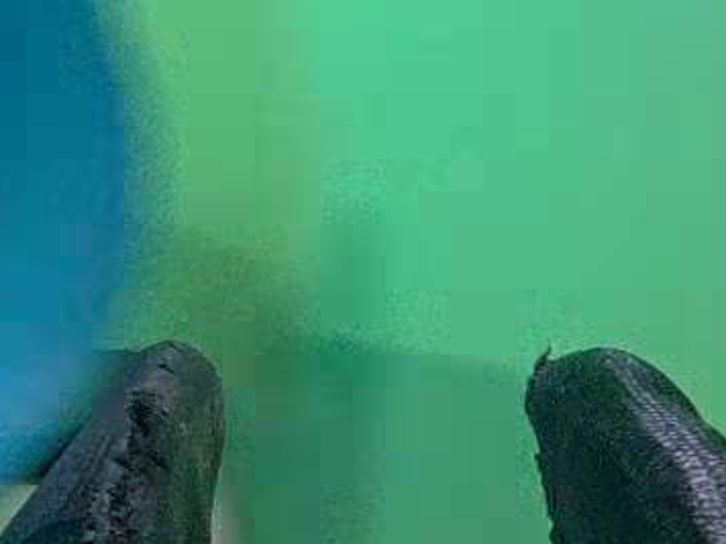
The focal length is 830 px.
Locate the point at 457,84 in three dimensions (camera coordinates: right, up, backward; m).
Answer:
(0.034, 0.068, -0.307)

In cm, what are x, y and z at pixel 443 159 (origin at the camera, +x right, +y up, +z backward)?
(3.0, 4.2, -31.9)

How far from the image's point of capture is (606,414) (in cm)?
8.2

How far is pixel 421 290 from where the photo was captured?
1.123ft

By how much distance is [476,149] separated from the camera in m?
0.309

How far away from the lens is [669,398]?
8.1cm

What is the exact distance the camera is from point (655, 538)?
0.223 ft

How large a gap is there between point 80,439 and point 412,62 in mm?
266

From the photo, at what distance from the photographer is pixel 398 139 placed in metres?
0.332

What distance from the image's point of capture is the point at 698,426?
0.076 metres

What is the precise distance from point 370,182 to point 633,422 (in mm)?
275

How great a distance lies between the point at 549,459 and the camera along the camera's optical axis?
96mm

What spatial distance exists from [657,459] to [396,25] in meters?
0.270

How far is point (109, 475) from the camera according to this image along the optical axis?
0.067 meters

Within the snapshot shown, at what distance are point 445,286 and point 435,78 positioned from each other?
3.16 inches

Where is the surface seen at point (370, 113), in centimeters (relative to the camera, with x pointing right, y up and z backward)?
(0.2, 6.4, -33.8)

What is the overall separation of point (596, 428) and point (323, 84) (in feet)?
0.948
